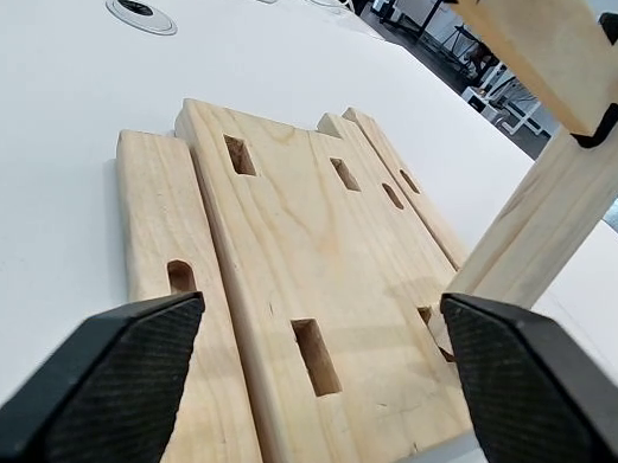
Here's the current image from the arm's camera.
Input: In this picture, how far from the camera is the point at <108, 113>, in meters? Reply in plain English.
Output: Measured from the camera, the point at <108, 113> is 0.241 m away.
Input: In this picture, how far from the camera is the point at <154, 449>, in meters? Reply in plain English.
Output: The point at <154, 449> appears at a camera distance of 0.070 m.
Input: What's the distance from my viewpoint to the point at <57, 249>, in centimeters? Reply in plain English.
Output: The point at <57, 249> is at a depth of 16.0 cm.
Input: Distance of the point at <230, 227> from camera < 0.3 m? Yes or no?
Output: Yes.
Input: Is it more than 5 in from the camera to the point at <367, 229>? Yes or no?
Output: Yes.
